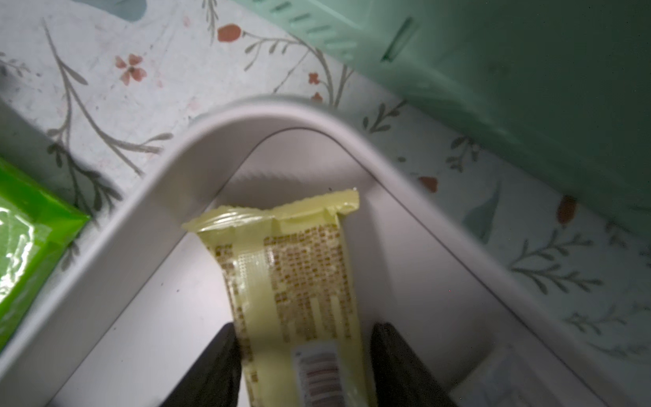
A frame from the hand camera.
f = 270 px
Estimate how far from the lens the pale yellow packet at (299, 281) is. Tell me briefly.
That's 8.0 cm.
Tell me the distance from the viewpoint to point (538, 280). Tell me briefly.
It's roughly 10.4 cm from the lens.
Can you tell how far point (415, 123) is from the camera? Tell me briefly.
Roughly 9.5 cm.
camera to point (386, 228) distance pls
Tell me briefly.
About 9.5 cm.
